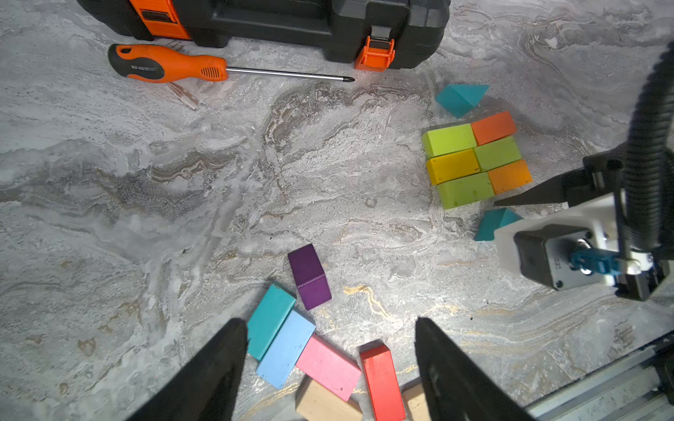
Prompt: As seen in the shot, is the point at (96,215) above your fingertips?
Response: Yes.

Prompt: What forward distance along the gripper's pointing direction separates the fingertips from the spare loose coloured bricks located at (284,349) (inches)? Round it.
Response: Approx. 3 inches.

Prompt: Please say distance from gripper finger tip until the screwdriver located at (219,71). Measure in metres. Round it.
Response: Approx. 0.27 metres.

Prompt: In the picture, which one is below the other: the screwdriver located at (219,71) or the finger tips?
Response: The finger tips.

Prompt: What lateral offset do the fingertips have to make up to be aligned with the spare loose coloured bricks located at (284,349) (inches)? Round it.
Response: Left 2 inches.

